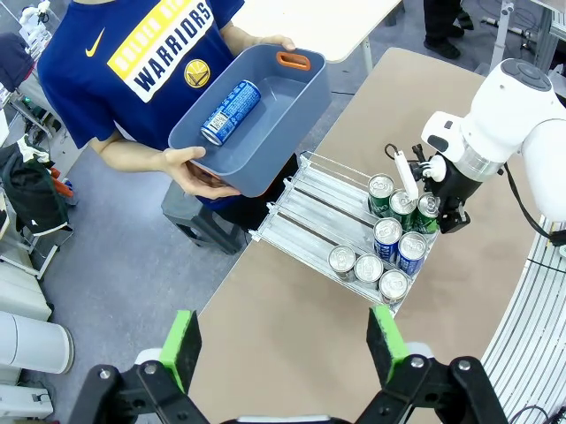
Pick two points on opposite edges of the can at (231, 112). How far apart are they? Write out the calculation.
True size: about 5.1 cm
Opposite edges: (221, 104), (242, 121)
Size in pixels = sqrt((242 - 221)^2 + (121 - 104)^2) = 27 px
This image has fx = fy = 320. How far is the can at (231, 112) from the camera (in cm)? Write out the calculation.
Depth = focal length * true size / size in pixels = 320 * 5.1 / 27 = 60.4 cm
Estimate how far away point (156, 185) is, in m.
2.185
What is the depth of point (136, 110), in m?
0.581
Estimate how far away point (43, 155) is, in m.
1.931
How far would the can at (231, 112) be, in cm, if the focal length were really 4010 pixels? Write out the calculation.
Depth = focal length * true size / size in pixels = 4010 * 5.1 / 27 = 757.4 cm
